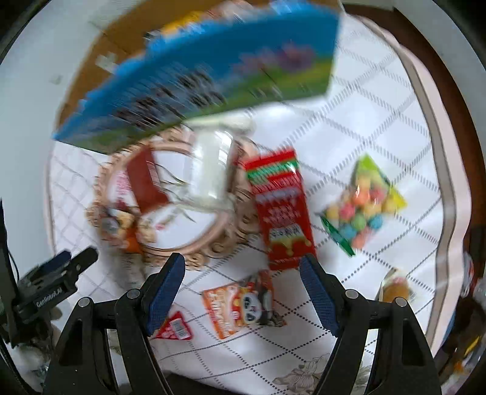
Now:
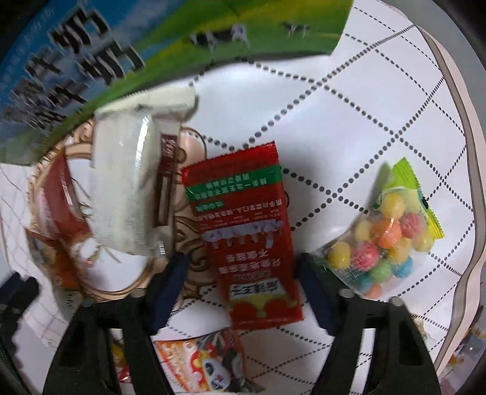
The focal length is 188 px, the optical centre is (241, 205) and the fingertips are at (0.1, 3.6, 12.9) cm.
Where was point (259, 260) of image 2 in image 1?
[288, 213]
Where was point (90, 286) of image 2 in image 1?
[152, 248]
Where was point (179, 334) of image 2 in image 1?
[225, 280]
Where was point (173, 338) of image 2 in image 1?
[218, 285]
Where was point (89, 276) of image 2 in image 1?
[155, 238]
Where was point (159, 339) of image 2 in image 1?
[206, 288]
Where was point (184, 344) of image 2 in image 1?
[227, 287]
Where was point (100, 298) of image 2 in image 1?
[160, 256]
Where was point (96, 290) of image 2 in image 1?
[157, 250]
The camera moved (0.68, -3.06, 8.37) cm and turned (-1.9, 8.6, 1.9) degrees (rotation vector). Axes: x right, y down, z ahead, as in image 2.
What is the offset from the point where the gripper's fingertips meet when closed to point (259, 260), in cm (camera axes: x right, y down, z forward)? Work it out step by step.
In image 1: (288, 213)
Lens distortion: small
Without the rotation = (288, 213) rotated by (1.9, -8.6, -1.9) degrees = (259, 206)
Disparity in y = 206 − 260 = -54 px
Pixels from centre = 206 − 205 = 1 px
Depth = (focal length × move down − pixels from centre × move ahead) / disparity = (188 × (-3.06) − 1 × 8.37) / (-54) = (-575.28 − 8.37) / (-54) = -583.65 / (-54) = 10.8 cm
Right of the camera = (x − centre x) × depth / focal length = (259 − 241) × 10.8 / 188 = 1.0 cm
Down from the camera = (y − centre y) × depth / focal length = (260 − 205) × 10.8 / 188 = 3.2 cm
From the fingertips = (right, down, depth) − fingertips = (1.0, 3.2, 10.8) − (0.1, 3.6, 12.9) = (0.9, -0.4, -2.1) cm
Would the fingertips close on that exact spot? yes
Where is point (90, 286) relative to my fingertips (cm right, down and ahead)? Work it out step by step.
In image 1: (152, 248)
Lens distortion: too large to triangulate
Depth by eye ≈ 14.0 cm
Right of the camera ≈ -16.5 cm
Down from the camera ≈ 8.8 cm
From the fingertips = (right, down, depth) − fingertips = (-16.5, 8.8, 14.0) − (0.1, 3.6, 12.9) = (-16.6, 5.2, 1.1) cm
Would the fingertips close on that exact spot? no
